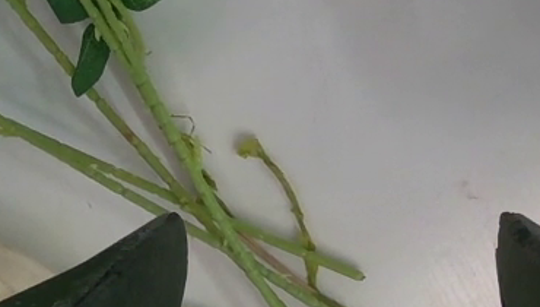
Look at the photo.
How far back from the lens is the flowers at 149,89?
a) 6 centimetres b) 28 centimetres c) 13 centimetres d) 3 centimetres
b) 28 centimetres

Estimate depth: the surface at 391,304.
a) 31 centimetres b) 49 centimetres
a) 31 centimetres

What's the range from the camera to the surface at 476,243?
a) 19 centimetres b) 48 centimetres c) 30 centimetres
c) 30 centimetres

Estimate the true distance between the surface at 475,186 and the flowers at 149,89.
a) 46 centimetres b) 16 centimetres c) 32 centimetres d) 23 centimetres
b) 16 centimetres

